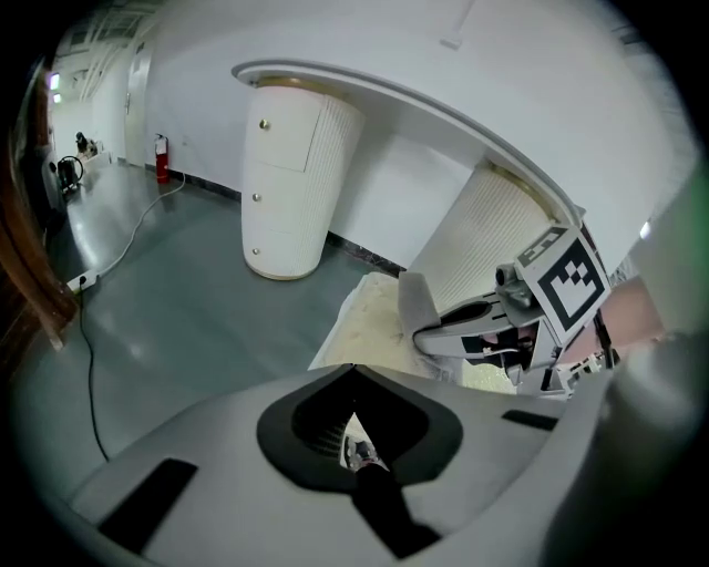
If I drew a straight line from the spot at x=288, y=268 to the spot at x=422, y=339, how long would it be?
[a] 1252 millimetres
[b] 652 millimetres
b
Say the depth of the spot at x=422, y=339.
[a] 99 millimetres
[b] 551 millimetres
[c] 175 millimetres
[d] 311 millimetres
c
What's the 3D distance the spot at x=509, y=276 to the spot at x=283, y=226?
[a] 316 millimetres
[b] 618 millimetres
b
how far away is the spot at x=263, y=420 from the spot at x=353, y=243
[a] 1046 millimetres
[b] 351 millimetres
[c] 727 millimetres
[d] 505 millimetres
a
